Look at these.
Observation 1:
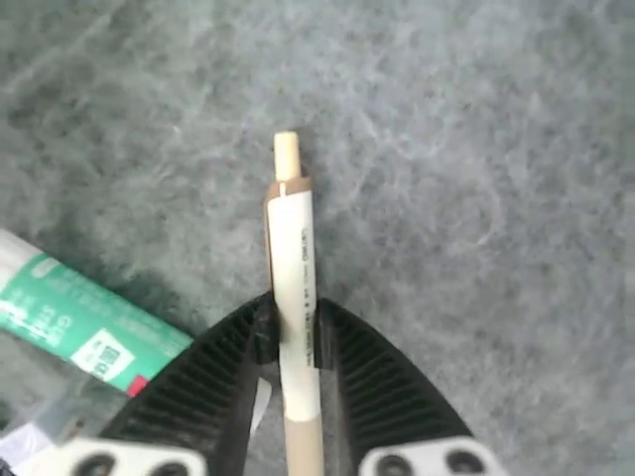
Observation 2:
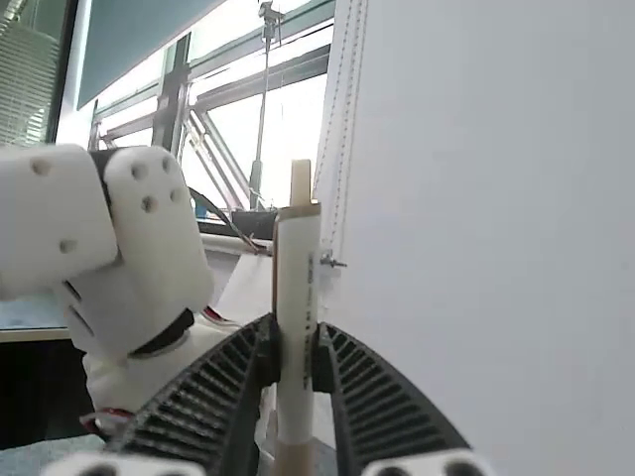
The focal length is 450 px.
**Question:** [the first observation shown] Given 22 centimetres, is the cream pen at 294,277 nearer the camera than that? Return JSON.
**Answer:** {"value": true}

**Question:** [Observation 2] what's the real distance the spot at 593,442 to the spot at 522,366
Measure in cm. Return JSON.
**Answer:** {"value_cm": 7.7}

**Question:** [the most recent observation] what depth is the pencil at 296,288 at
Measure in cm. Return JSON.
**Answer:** {"value_cm": 12.1}

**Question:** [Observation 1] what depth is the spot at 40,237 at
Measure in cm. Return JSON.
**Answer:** {"value_cm": 13.0}

